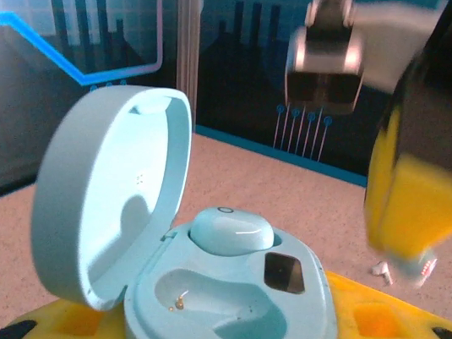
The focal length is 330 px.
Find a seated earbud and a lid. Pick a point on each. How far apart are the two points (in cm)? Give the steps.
Seated earbud: at (224, 231), depth ≈ 7.3 cm
Lid: at (111, 180), depth ≈ 6.6 cm
Gap in the image plane ≈ 2.5 cm
Depth gap = 7.3 - 6.6 = 0.7 cm
Total distance = √(gap in the image plane² + depth gap²) = √(2.5² + 0.7²) = 2.6 cm
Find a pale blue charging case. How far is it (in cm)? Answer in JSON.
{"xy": [213, 304], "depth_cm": 5.9}
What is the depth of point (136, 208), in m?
0.081
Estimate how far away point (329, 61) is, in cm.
17.3
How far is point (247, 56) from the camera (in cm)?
73.8
